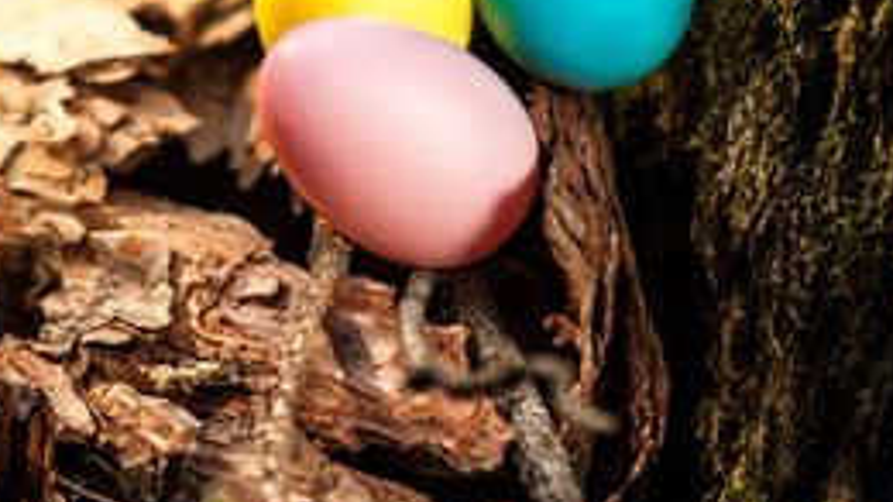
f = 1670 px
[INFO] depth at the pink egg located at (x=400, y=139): 0.31 m
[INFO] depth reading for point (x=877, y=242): 0.30 m
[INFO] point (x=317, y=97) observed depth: 0.31 m
